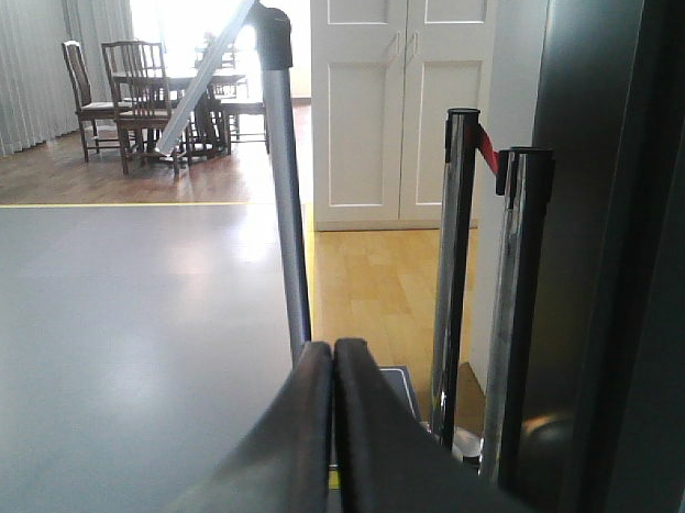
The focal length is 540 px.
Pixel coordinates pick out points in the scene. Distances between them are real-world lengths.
measured distance point x=128, y=350 to point x=662, y=84: 1.9 m
measured distance point x=120, y=359 to the dark glossy panel located at x=619, y=236: 1.8 m
measured distance point x=385, y=338 to point x=124, y=327: 0.9 m
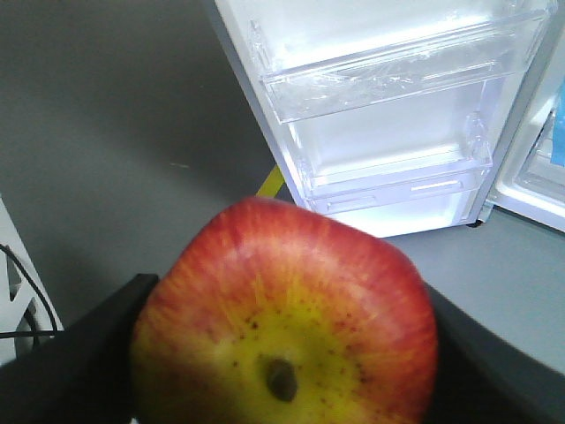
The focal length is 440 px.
measured distance point x=69, y=94 to point x=35, y=353: 1.8 m
measured distance point x=115, y=147 to the apple located at x=287, y=309: 1.5 m
measured distance point x=432, y=219 to point x=505, y=356: 0.9 m
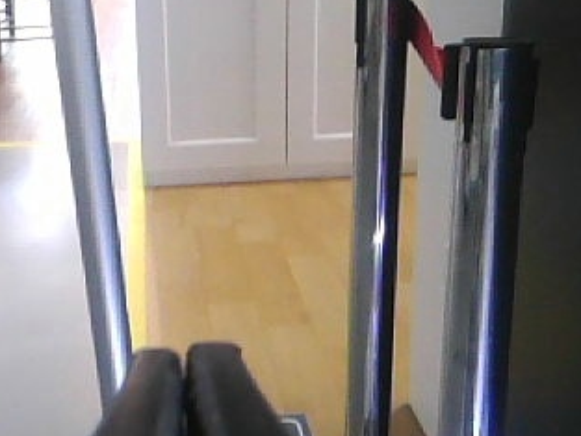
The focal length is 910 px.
measured distance the silver pole located at x=95, y=197 to point x=323, y=258: 1.7 m
measured distance point x=281, y=292 to point x=188, y=8: 0.9 m
measured distance point x=171, y=182 to point x=255, y=208: 0.3 m
